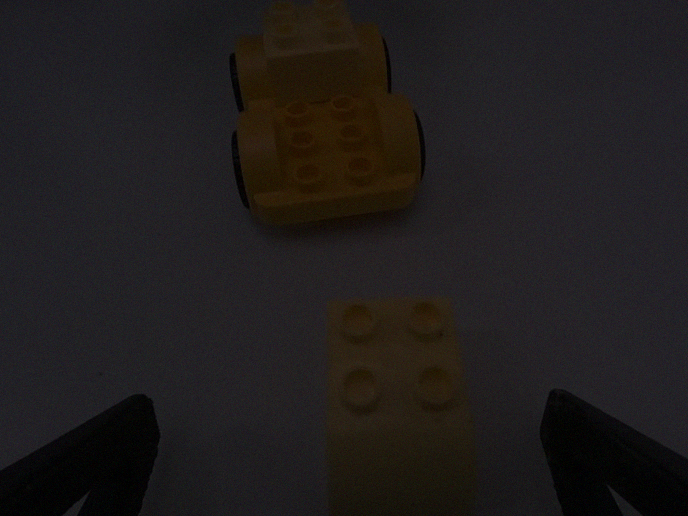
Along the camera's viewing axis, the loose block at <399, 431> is 0.09 meters out.
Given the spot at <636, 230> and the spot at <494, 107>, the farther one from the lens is the spot at <494, 107>.
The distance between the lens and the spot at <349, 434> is 0.09 meters.
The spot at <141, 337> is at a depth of 0.13 meters.
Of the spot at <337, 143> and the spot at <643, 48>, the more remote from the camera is the spot at <643, 48>.
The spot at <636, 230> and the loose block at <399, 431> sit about 0.12 meters from each other.
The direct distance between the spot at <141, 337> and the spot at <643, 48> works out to 0.26 meters.
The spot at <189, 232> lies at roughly 0.15 meters from the camera.
